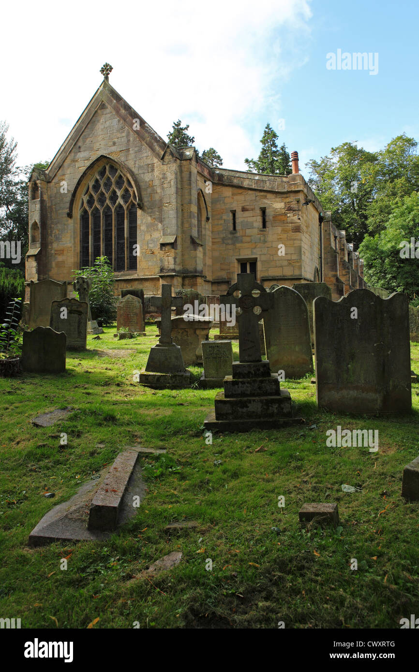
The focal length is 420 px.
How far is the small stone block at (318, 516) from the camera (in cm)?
311.1
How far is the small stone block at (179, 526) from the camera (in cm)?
320.3
